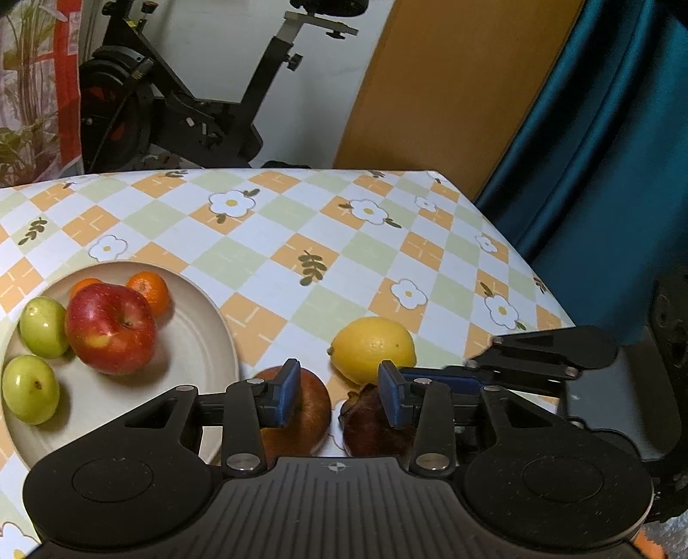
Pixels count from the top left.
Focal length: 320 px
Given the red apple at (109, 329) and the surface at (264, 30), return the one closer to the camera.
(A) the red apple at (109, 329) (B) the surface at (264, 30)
(A)
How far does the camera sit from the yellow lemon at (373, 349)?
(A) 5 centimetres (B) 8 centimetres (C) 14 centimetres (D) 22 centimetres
(D)
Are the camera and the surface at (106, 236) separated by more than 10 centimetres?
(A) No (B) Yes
(B)
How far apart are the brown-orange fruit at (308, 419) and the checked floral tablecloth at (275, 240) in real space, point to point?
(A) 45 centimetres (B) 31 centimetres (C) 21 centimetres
(C)
